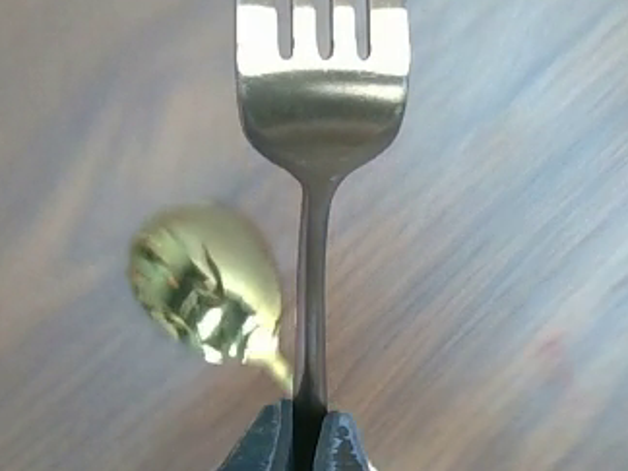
Q: Does the spot at x=188, y=376 fall at a range of less than 0.4 meters from the camera?
A: Yes.
Q: Please verify whether the lens is less than 0.5 meters from the spot at x=609, y=299.
A: Yes.
Q: Give me the depth of the spot at x=450, y=138.
A: Approx. 0.241 meters.
